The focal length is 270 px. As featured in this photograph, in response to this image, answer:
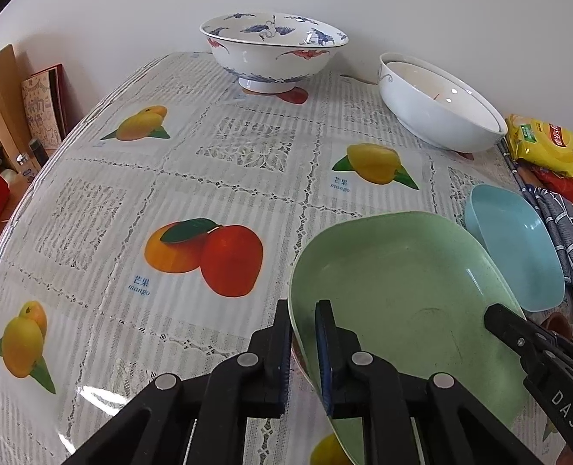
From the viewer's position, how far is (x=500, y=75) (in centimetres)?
29.7

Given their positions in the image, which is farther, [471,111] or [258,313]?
[471,111]

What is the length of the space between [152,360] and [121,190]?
0.458 feet

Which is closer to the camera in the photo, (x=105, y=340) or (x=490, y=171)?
(x=105, y=340)

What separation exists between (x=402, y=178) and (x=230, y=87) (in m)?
0.235

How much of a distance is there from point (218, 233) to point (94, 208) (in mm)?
115

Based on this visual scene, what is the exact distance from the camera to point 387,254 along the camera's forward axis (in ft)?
0.498

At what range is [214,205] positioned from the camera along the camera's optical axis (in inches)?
7.62

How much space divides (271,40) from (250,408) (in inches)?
16.71

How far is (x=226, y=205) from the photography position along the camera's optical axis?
0.195m

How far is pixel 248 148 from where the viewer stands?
23.2 centimetres

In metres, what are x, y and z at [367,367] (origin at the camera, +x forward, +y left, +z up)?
(0.070, -0.024, -0.041)

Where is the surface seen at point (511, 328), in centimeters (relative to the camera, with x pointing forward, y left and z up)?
(10.7, -13.2, -5.6)

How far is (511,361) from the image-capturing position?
10.4 cm

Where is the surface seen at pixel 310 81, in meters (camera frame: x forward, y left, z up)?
(0.337, -0.032, 0.218)

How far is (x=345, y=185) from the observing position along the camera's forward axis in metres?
0.219

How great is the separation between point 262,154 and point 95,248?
0.161 m

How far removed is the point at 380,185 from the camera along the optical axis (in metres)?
0.225

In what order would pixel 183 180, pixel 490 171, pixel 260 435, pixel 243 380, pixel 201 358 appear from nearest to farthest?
pixel 243 380
pixel 260 435
pixel 201 358
pixel 183 180
pixel 490 171

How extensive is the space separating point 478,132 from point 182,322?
323 millimetres

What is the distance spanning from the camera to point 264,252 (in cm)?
17.8

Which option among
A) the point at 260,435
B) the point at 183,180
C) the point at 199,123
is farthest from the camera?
the point at 199,123
